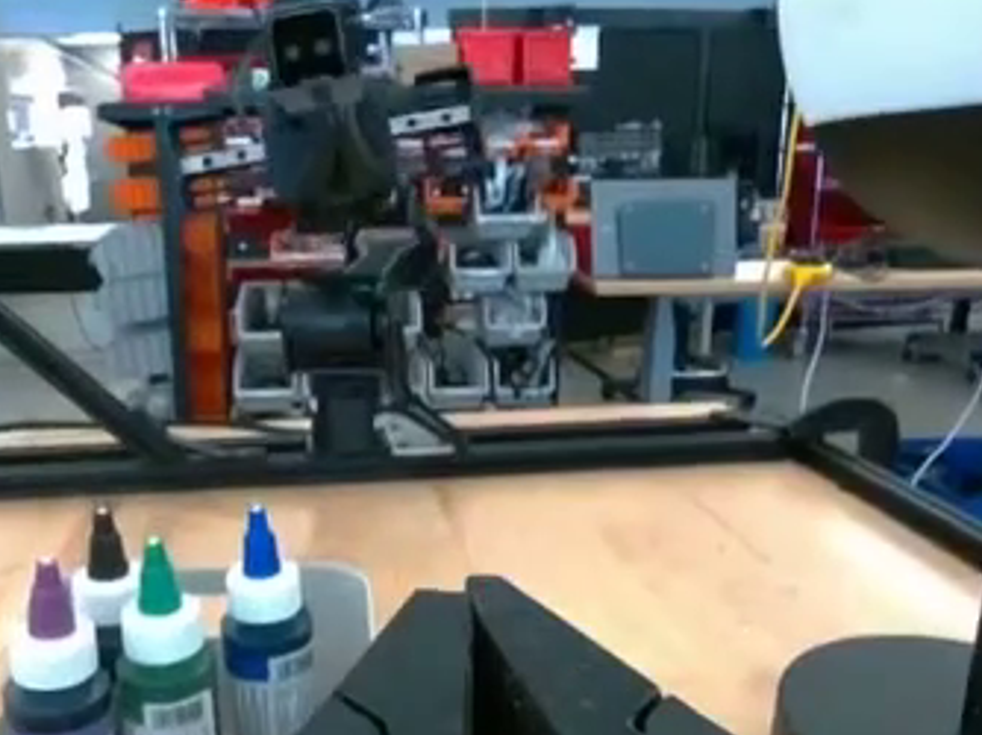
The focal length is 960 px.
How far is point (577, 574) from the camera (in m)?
0.570
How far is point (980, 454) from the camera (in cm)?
249.2
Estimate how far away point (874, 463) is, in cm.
76.0
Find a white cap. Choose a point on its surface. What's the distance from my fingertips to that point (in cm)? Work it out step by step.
Where the fingertips would meet: pixel (463, 611), depth ≈ 10.9 cm
White cap: pixel (266, 595), depth ≈ 34.3 cm
Forward = object depth - fingertip depth = 34.3 - 10.9 = 23.4 cm
Right of the fingertips ≈ -4.8 cm
Down from the fingertips ≈ 3.4 cm
Distance = √(forward² + right² + down²) = √(23.4² + (-4.8)² + 3.4²) = 24.1 cm
